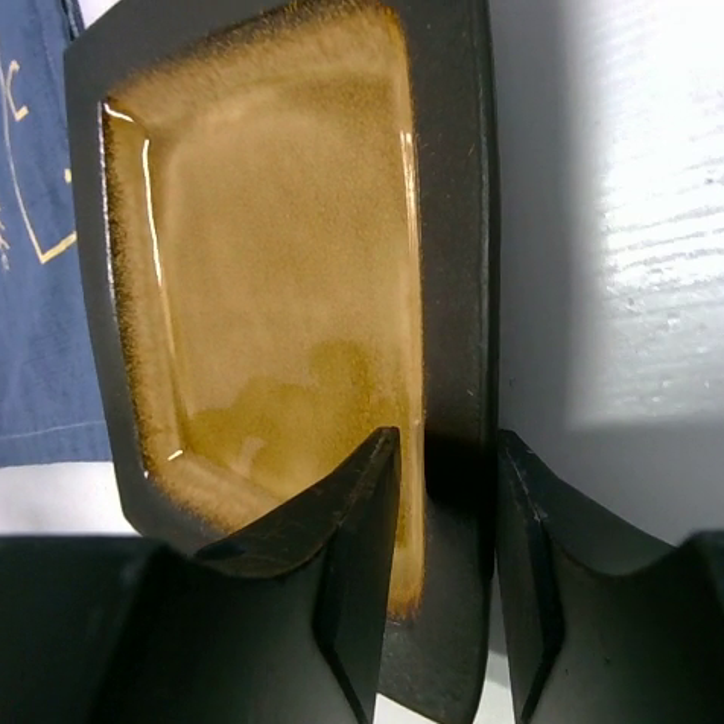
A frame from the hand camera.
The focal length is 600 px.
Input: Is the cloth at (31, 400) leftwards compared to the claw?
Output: Yes.
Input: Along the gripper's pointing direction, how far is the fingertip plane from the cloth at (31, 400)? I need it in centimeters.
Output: Around 12.4 centimeters to go.
